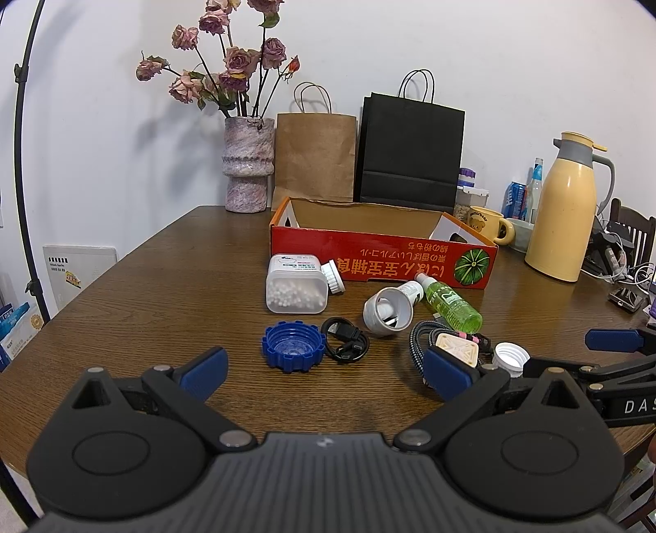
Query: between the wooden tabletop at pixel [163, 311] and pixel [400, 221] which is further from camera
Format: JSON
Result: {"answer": "pixel [400, 221]"}
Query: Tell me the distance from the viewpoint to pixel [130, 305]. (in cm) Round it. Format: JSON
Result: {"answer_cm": 31}
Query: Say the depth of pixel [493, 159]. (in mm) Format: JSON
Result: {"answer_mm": 807}
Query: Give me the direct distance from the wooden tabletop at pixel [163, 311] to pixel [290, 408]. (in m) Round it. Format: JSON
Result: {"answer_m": 0.19}
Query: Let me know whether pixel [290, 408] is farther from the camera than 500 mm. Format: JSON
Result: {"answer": false}
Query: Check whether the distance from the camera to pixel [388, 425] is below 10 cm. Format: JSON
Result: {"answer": false}
